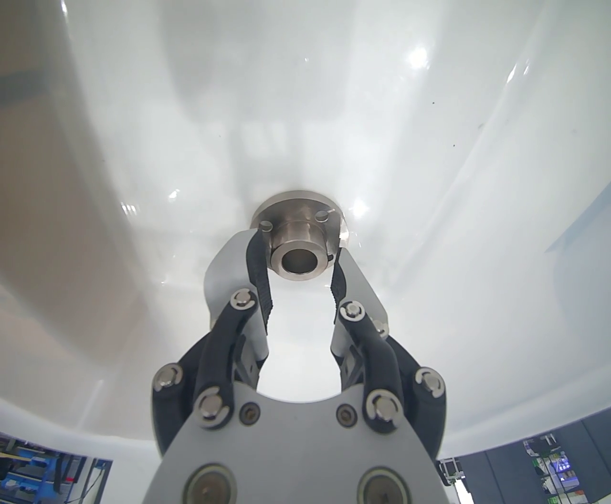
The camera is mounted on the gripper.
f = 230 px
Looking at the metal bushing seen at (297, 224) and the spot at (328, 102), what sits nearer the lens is the spot at (328, 102).
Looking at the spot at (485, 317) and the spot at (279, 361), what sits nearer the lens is the spot at (485, 317).
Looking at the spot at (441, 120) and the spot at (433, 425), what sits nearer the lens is the spot at (433, 425).
